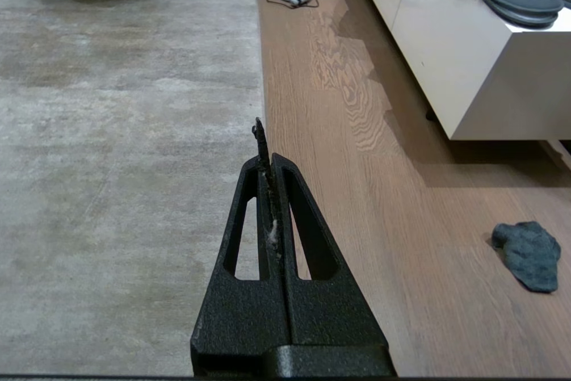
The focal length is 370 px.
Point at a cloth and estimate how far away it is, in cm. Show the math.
Position in the image: (528, 246)
Opposite edges: (510, 270), (552, 236)
Span in the image = √((552 - 510)² + (270 - 236)²) = 54 px
Real span ≈ 11.9 cm
Depth = focal length × real span / span in the image = 370 × 11.9 / 54 = 81.5 cm
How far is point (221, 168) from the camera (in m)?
1.022
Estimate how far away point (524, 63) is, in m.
0.783
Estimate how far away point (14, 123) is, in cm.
114.1
